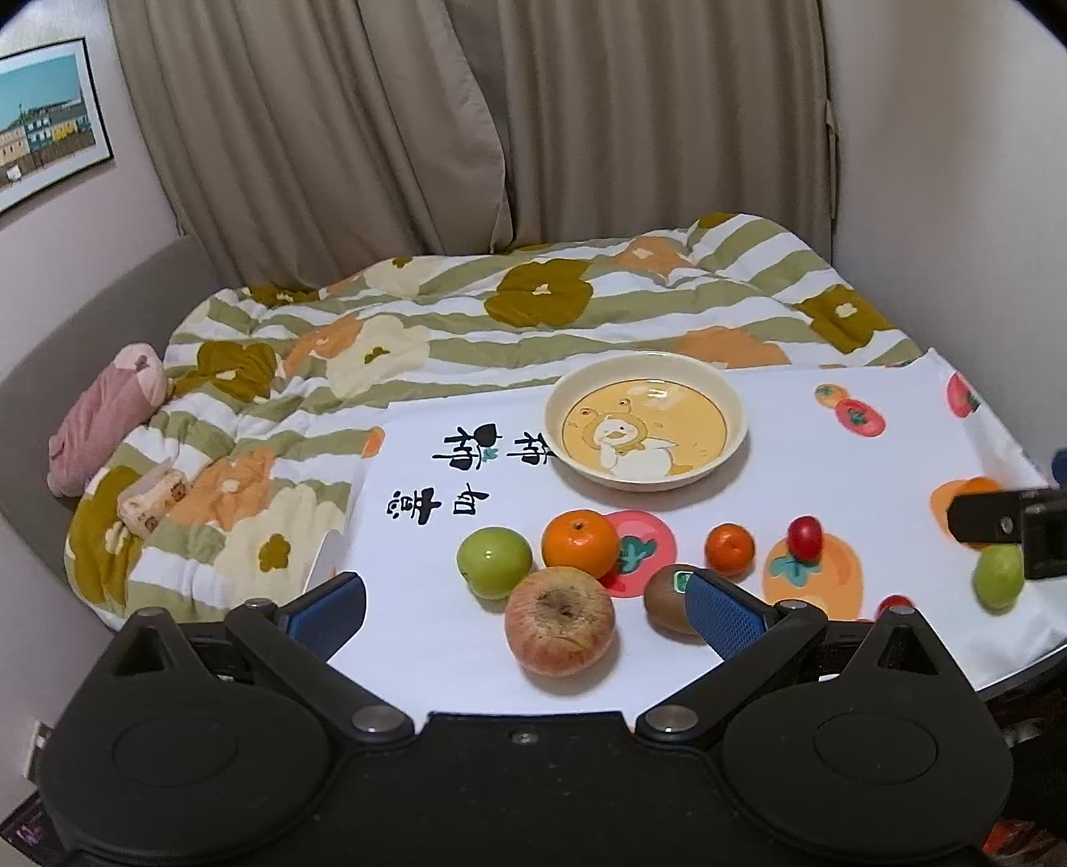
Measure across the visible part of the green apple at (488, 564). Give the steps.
Real span ≈ 5.3 cm
Opposite edges: (468, 585), (519, 534)
Span in pixels = sqrt((519 - 468)^2 + (585 - 534)^2) = 72 px
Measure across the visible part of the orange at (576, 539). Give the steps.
Real span ≈ 5.7 cm
Opposite edges: (544, 532), (618, 550)
Span in pixels = sqrt((618 - 544)^2 + (550 - 532)^2) = 76 px
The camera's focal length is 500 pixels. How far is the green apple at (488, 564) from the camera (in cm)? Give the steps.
Depth = focal length * real span / span in pixels = 500 * 5.3 / 72 = 36.8 cm
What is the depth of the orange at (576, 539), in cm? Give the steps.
Depth = focal length * real span / span in pixels = 500 * 5.7 / 76 = 37.5 cm
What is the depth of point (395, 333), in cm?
110.1
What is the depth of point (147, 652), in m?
0.07
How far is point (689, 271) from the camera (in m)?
1.11
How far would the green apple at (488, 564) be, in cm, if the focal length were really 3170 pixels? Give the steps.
Depth = focal length * real span / span in pixels = 3170 * 5.3 / 72 = 233.3 cm
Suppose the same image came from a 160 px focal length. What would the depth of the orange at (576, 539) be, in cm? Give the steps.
Depth = focal length * real span / span in pixels = 160 * 5.7 / 76 = 12.0 cm
